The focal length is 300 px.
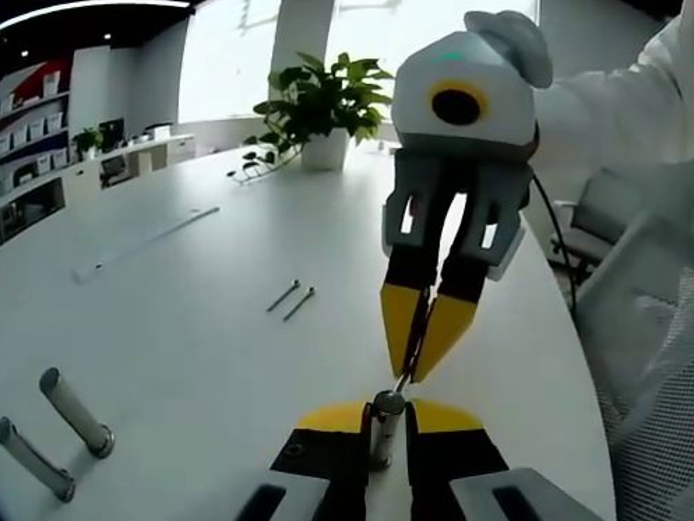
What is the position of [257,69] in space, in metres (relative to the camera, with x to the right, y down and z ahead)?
(-1.047, -2.101, 2.674)

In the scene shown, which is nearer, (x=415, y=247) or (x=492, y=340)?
(x=415, y=247)

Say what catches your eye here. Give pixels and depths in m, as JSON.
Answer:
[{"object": "metal pin", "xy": [384, 429], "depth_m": 0.118}]

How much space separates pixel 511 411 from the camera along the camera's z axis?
169 millimetres

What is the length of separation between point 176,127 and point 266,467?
15.015ft

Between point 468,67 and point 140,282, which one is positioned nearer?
point 468,67

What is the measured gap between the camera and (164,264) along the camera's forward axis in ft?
1.065

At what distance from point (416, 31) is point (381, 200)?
2.264 meters

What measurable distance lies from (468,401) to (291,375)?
0.423ft

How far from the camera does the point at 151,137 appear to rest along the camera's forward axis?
9.515 ft

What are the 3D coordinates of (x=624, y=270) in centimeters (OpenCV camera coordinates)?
(30.4, 0.6, 21.9)

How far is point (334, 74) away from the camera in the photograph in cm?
74.0

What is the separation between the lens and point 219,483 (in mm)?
120

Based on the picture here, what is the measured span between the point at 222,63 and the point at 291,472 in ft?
13.149

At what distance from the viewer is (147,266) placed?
0.319 meters

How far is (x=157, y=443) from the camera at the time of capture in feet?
0.437

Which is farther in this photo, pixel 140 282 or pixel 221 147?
pixel 221 147

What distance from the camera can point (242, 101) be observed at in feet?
9.550
